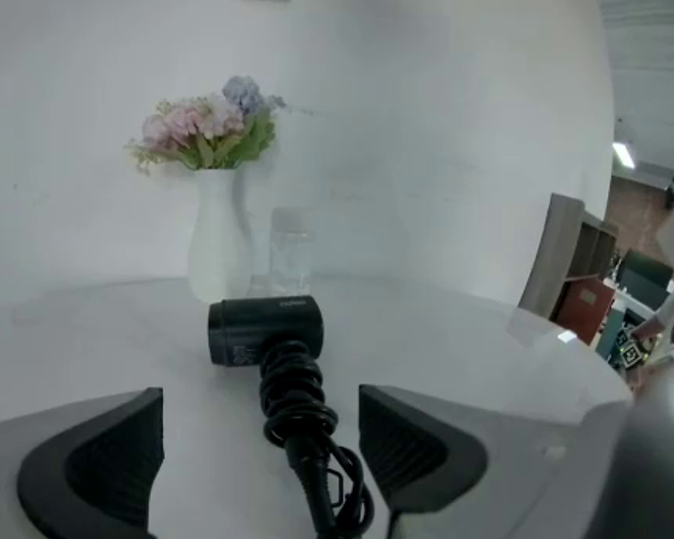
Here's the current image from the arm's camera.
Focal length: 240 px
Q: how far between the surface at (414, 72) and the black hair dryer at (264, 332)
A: around 56.4 cm
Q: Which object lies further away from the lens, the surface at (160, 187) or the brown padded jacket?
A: no brown padded jacket visible
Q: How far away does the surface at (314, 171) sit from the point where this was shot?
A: around 42.1 cm
